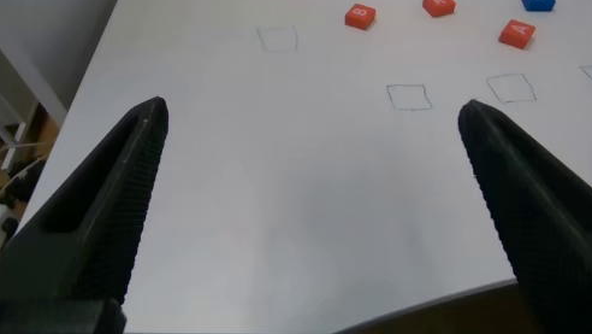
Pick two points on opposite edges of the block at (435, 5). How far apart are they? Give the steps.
True size ≈ 3.5 cm
Edges: (424, 8), (452, 1)
Size in pixels = √((452 − 424)² + (8 − 1)²) = 29 px
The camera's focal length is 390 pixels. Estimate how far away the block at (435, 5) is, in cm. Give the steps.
Distance from the camera = focal length × true size ÷ size in pixels = 390 × 3.5 ÷ 29 = 47.1 cm
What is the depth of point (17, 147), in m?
1.30
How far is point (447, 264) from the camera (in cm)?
29.9
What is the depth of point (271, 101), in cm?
42.9
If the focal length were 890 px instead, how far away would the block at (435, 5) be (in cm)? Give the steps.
Distance from the camera = focal length × true size ÷ size in pixels = 890 × 3.5 ÷ 29 = 107.4 cm
